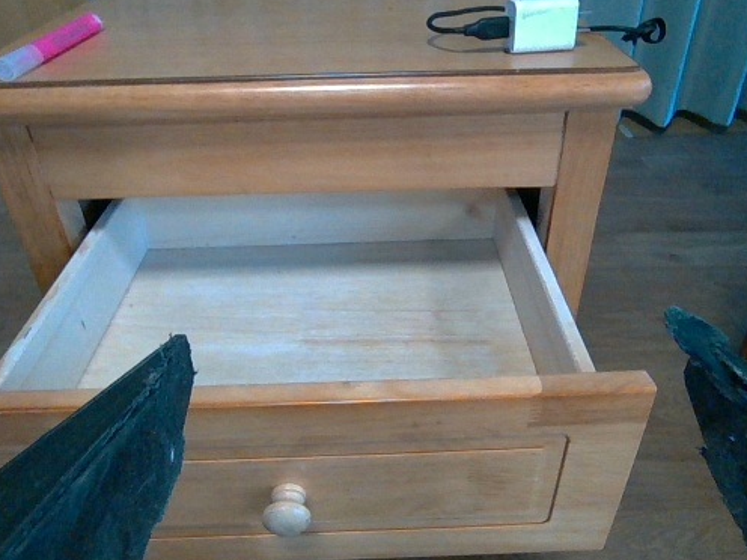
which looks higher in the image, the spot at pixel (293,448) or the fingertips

The fingertips

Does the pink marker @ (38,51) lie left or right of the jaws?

Left

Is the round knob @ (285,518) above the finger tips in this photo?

No

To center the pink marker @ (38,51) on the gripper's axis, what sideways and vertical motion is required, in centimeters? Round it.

Left: 25 centimeters, down: 4 centimeters

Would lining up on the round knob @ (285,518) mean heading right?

No

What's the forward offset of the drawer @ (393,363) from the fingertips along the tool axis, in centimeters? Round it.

25 centimeters

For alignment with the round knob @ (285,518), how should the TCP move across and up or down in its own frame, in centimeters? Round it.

Left: 5 centimeters, down: 21 centimeters

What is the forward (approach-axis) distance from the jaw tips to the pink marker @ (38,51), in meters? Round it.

0.34 meters

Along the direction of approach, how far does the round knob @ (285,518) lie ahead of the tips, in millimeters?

104 millimeters

